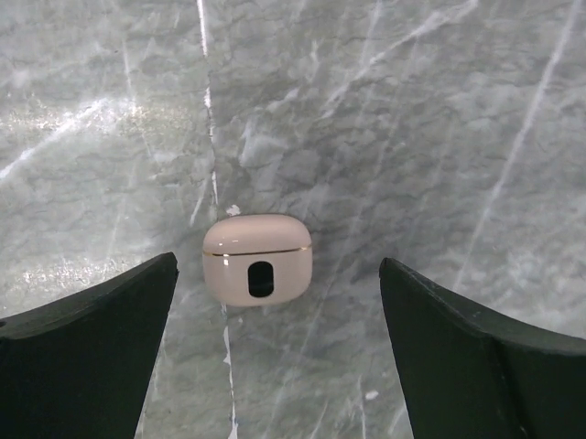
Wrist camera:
Tell me if pixel (212, 87) is nearer to the camera than 30cm.
Answer: yes
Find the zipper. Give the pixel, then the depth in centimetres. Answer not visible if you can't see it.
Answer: not visible
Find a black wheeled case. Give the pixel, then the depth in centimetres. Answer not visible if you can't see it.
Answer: not visible
Find a closed beige charging case and give the pixel. Answer not visible if you can't see it.
Answer: (257, 272)
Does pixel (500, 187) sit beyond the 8.3cm mark from the camera?
Answer: yes
